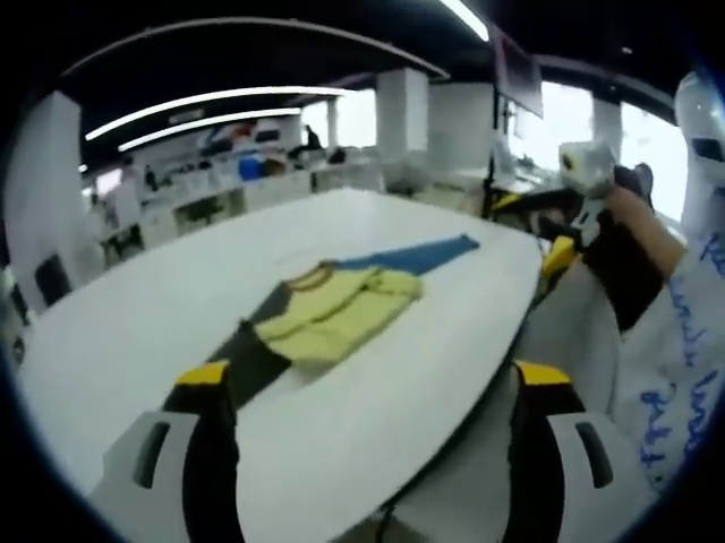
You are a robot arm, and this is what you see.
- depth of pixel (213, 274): 0.57 meters
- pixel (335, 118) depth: 5.40 meters
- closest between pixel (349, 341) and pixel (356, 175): pixel (349, 341)
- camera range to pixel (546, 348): 0.33 meters
